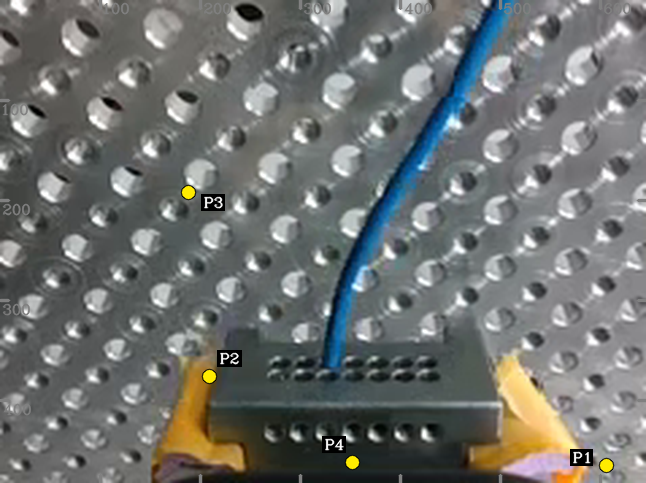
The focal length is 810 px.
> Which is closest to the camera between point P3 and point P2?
Point P2
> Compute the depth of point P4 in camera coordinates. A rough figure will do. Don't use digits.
Twelve centimetres
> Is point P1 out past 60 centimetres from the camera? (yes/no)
No
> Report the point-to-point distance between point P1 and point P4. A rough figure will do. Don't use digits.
Twenty centimetres
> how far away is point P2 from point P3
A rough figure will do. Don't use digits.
Ten centimetres
